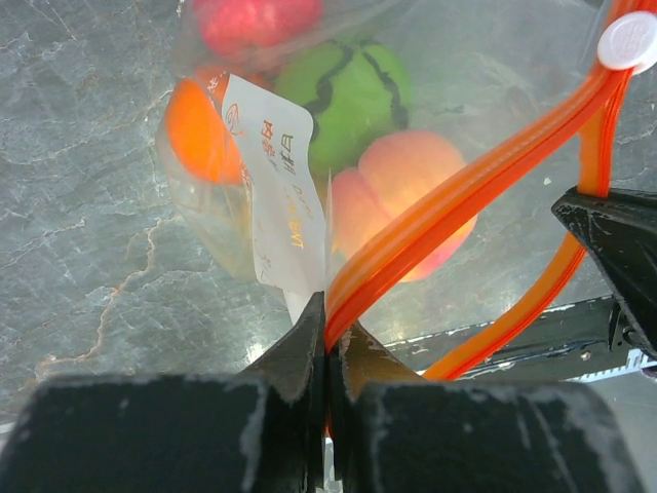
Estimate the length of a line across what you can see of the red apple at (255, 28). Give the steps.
True size ~ 7.7 cm
Edges: (199, 28), (309, 28)
Size in pixels = 309 - 199 = 110 px
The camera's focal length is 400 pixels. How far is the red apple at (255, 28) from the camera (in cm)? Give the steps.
Distance from the camera = focal length * true size / size in pixels = 400 * 7.7 / 110 = 28.0 cm
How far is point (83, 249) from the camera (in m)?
0.329
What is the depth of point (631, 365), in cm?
50.0
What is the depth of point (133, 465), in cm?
2.9
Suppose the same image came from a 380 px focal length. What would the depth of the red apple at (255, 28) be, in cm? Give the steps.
Distance from the camera = focal length * true size / size in pixels = 380 * 7.7 / 110 = 26.6 cm
